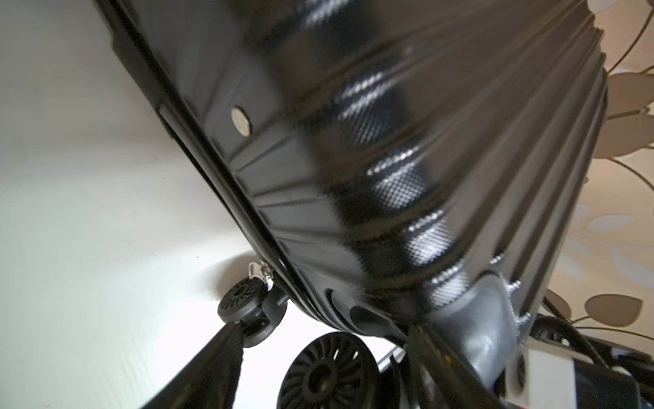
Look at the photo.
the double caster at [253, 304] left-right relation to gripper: left
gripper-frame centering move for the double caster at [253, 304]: left by 7 centimeters; down by 8 centimeters
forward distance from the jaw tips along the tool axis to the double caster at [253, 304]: 9 centimeters
